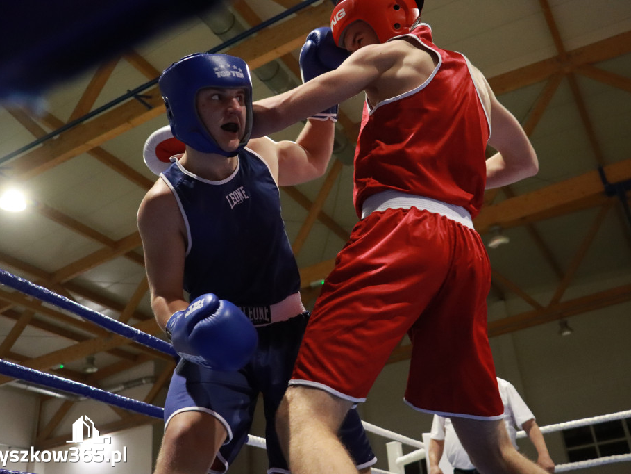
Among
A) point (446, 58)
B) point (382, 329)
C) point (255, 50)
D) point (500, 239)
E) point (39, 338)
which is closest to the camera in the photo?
point (382, 329)

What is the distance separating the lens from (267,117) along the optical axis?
1.38 m

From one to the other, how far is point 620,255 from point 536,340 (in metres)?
1.91

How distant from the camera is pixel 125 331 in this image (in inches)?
80.2

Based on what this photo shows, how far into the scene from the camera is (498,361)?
33.8ft

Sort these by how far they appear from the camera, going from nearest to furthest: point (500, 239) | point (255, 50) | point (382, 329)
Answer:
1. point (382, 329)
2. point (255, 50)
3. point (500, 239)

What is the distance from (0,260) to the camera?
837cm

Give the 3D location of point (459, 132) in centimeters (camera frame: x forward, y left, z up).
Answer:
(147, -34, 25)

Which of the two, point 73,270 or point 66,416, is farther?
point 66,416

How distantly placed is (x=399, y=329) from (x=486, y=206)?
6.28 m

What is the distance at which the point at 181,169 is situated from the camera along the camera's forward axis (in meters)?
1.56

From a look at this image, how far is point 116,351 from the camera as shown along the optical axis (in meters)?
11.9

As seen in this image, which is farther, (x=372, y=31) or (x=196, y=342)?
(x=372, y=31)

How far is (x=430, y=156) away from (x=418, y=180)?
0.07 meters

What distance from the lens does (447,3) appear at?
571cm

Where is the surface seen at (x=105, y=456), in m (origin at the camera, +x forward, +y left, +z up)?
(11.66, 3.90, -4.09)

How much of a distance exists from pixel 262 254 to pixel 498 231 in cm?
650

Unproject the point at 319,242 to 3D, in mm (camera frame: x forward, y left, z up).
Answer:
(9212, -63, -87)

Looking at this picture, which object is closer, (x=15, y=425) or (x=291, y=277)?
(x=291, y=277)

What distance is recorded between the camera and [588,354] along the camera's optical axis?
32.0ft

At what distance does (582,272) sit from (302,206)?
16.9 ft

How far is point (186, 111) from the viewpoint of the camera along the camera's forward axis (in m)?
1.37

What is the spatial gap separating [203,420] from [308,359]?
32 centimetres
